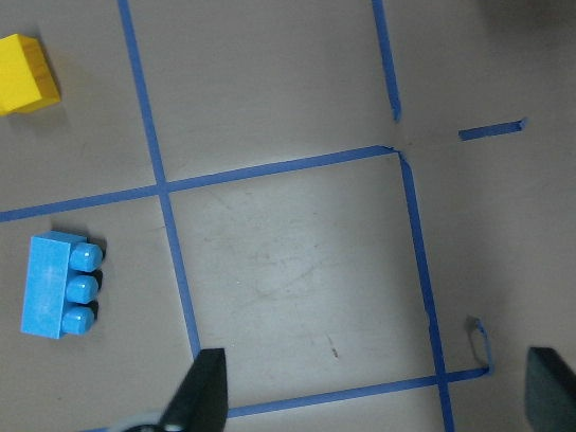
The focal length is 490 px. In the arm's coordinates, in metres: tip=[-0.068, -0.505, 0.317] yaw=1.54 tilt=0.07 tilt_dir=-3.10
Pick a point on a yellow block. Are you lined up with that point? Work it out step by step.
Yellow block: pixel (27, 83)
Where the gripper would land: (359, 224)
Error right in the image ≈ -0.300 m
Error up in the image ≈ 0.141 m
Image right, in the arm's axes = (cos(yaw), sin(yaw)) = (cos(1.54), sin(1.54)) = (0.031, 1.000)
Image up, in the arm's axes = (-sin(yaw), cos(yaw)) = (-1.000, 0.031)
Move = error right × image right + error up × image up = -0.300 × (0.031, 1.000) + 0.141 × (-1.000, 0.031) = (-0.150, -0.296) m
New position = tip + move = (-0.068, -0.505) + (-0.150, -0.296) = (-0.218, -0.801) m
Length of the move = √((-0.150)² + (-0.296)²) = 0.332 m
Lined up (within 0.02 m)? 0.332 ≥ 0.02, so no
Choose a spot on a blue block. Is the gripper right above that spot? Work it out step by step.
Blue block: pixel (61, 259)
Where the gripper would land: (359, 224)
Error right in the image ≈ -0.279 m
Error up in the image ≈ -0.024 m
Image right, in the arm's axes = (cos(yaw), sin(yaw)) = (cos(1.54), sin(1.54)) = (0.031, 1.000)
Image up, in the arm's axes = (-sin(yaw), cos(yaw)) = (-1.000, 0.031)
Move = error right × image right + error up × image up = -0.279 × (0.031, 1.000) + (-0.024) × (-1.000, 0.031) = (0.015, -0.280) m
New position = tip + move = (-0.068, -0.505) + (0.015, -0.280) = (-0.053, -0.785) m
Length of the move = √(0.015² + (-0.280)²) = 0.280 m
Lined up (within 0.02 m)? 0.280 ≥ 0.02, so no
